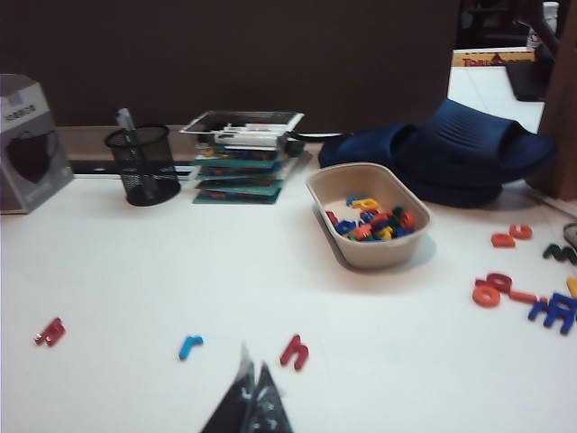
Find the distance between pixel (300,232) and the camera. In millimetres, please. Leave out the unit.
524
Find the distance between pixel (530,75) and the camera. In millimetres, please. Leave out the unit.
957
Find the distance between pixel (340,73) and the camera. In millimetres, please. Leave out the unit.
685
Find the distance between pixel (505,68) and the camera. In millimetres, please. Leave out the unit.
1072
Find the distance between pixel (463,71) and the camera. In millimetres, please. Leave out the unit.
1077
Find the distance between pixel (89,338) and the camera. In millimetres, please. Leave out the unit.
401
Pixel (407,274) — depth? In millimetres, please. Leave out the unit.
438
